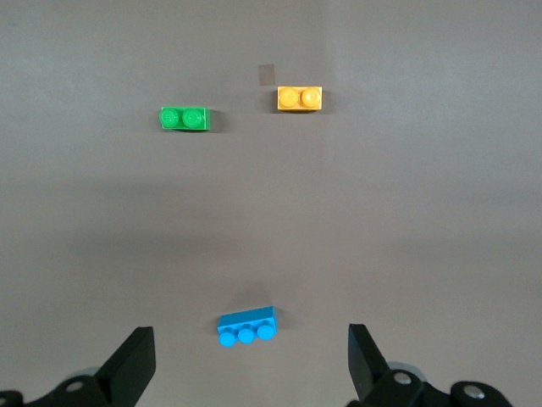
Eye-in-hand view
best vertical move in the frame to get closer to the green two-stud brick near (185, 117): up
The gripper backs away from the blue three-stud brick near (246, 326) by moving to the right.
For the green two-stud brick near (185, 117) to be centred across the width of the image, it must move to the right.
